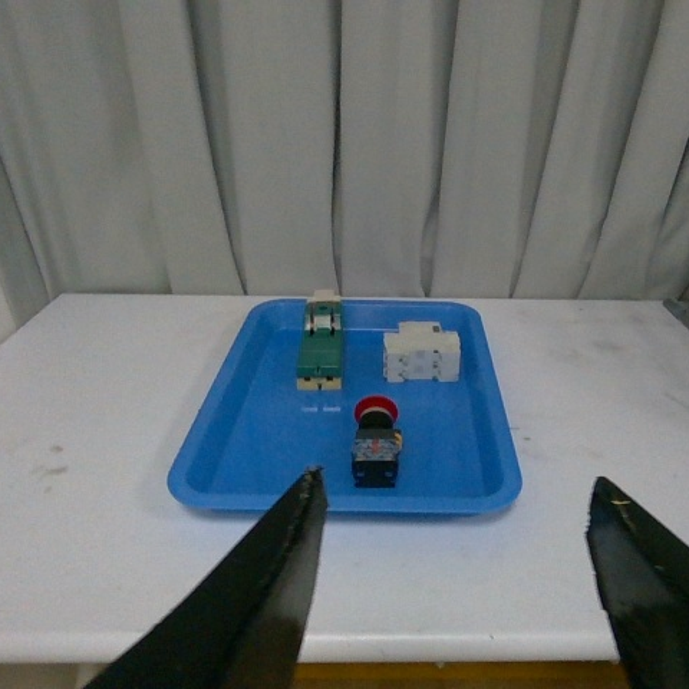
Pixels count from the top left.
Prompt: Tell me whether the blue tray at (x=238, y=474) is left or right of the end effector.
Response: left

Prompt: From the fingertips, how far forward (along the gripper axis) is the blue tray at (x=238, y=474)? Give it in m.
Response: 0.288 metres

